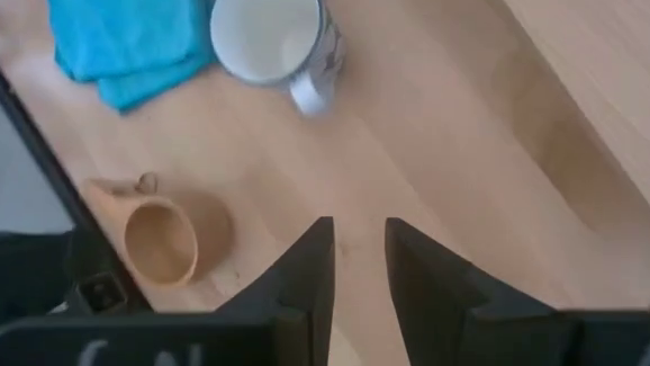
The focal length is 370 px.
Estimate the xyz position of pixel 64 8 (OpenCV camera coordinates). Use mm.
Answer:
(-295, -198, 414)

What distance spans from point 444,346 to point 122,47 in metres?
0.44

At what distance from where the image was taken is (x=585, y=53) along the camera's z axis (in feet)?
0.51

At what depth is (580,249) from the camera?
0.29 metres

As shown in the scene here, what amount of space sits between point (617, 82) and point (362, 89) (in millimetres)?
206

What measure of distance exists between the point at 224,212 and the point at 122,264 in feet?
0.54

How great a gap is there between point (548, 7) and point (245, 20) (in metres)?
0.18

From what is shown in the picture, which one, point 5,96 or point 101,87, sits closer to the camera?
point 101,87

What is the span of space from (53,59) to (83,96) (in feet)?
0.21

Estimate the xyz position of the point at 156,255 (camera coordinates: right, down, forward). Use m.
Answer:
(-0.171, 0.073, 0.377)

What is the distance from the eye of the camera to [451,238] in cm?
32.1

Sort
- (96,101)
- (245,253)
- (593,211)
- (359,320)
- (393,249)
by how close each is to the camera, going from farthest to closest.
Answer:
(96,101) → (245,253) → (359,320) → (593,211) → (393,249)

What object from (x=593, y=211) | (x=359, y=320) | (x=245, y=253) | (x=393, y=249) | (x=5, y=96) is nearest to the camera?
(x=393, y=249)

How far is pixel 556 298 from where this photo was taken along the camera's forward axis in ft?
0.98

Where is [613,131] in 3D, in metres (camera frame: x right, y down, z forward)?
(0.125, -0.022, 0.154)

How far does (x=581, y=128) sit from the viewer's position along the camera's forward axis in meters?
0.28

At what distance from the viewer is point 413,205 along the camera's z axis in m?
0.33

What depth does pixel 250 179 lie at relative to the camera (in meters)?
0.38

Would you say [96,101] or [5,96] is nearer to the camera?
[96,101]

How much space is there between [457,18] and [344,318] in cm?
29.1

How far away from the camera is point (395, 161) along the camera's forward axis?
330 mm

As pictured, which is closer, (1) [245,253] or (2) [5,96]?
(1) [245,253]

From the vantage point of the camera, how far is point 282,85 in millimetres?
250
